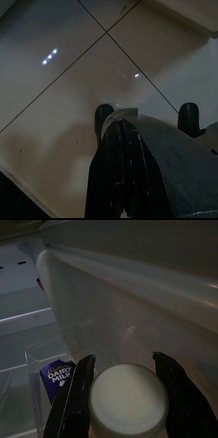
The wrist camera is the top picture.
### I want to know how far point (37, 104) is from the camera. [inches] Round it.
Around 24 in

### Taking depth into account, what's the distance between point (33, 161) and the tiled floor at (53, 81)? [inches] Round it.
Around 10 in

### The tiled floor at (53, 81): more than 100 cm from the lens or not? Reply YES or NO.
NO

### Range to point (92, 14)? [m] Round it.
Around 0.59 m

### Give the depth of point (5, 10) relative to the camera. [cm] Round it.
Around 53 cm

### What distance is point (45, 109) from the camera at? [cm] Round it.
Around 60 cm

